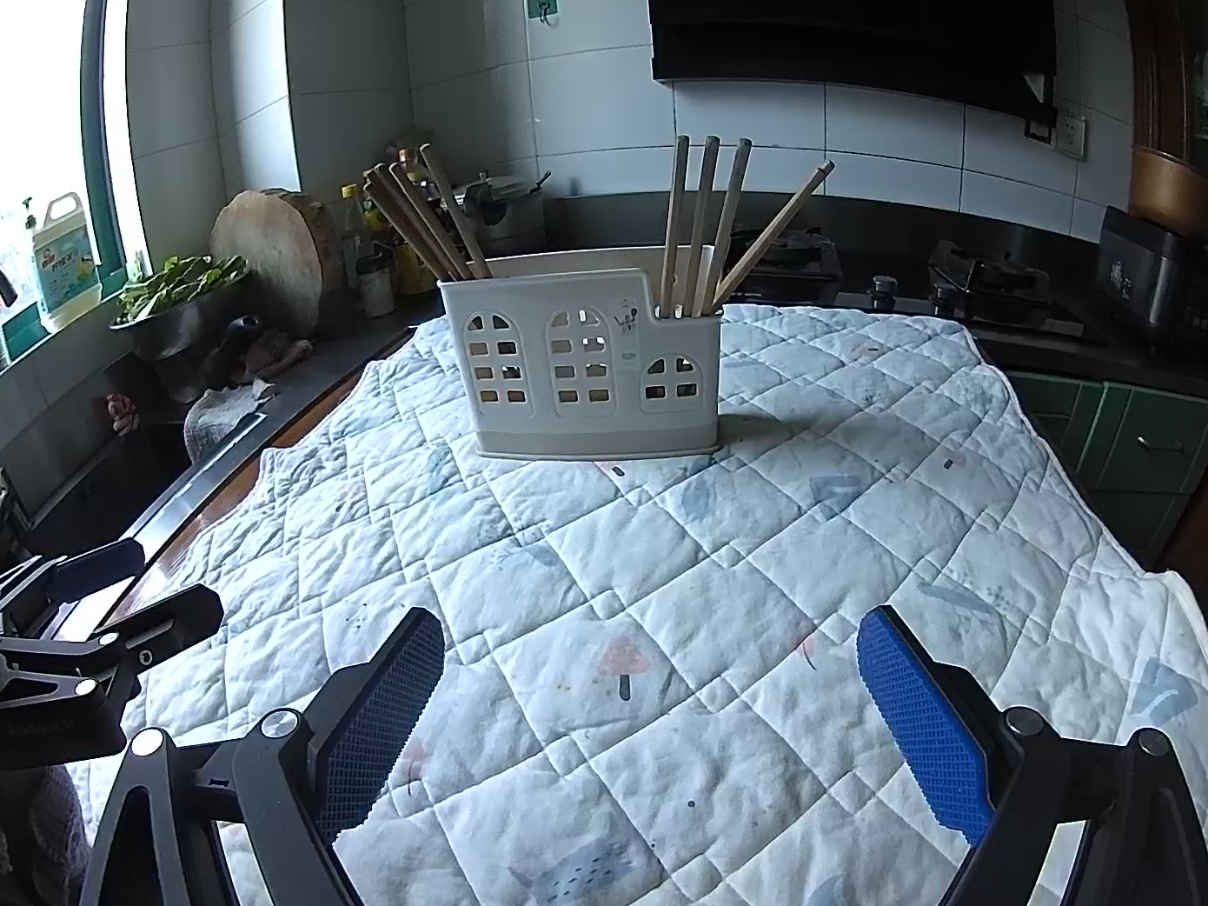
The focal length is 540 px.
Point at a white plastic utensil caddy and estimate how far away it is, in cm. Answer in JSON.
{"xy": [568, 361], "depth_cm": 35.9}
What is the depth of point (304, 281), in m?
0.709
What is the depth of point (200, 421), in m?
0.570
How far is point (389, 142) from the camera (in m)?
0.985
